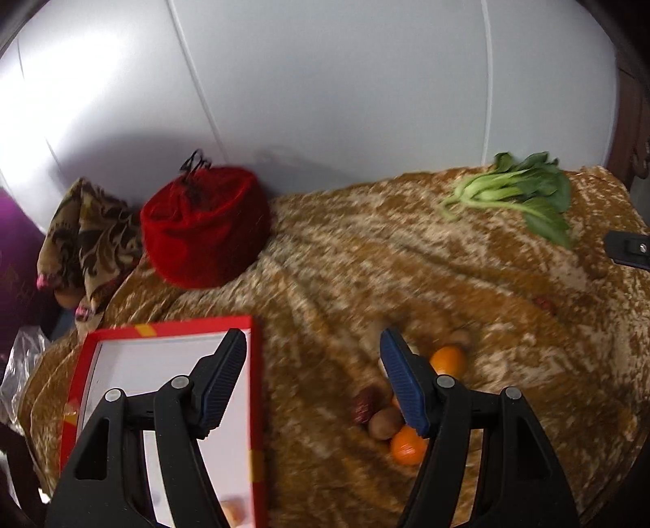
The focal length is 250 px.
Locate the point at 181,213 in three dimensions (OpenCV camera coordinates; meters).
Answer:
(-0.147, -0.060, 0.248)

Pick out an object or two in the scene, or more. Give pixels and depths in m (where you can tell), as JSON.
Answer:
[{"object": "brown round fruit", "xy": [385, 423], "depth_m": 0.150}, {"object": "red box", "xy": [256, 392], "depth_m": 0.178}, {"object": "red drawstring pouch", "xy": [204, 232], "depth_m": 0.238}, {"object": "patterned cloth bag", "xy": [89, 240]}, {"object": "dark red date", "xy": [363, 404], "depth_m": 0.165}]

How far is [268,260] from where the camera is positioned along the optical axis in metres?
0.274

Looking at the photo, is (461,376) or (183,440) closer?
(183,440)

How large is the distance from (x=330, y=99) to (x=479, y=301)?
0.289 metres

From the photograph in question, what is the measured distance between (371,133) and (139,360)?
410 mm

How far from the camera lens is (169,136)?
0.964ft

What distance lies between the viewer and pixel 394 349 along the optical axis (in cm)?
9.3

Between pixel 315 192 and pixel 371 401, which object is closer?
pixel 371 401

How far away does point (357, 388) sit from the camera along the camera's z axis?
182mm

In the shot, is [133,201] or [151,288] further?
[133,201]

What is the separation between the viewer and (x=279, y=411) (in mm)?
175

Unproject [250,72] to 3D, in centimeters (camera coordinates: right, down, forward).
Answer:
(-7.9, -24.4, 23.7)

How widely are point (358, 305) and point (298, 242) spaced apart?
0.112m

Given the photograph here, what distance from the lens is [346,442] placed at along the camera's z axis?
14.9 cm

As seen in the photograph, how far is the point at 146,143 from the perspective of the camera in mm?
296

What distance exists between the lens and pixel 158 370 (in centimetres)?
21.1

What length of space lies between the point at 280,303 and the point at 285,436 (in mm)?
126
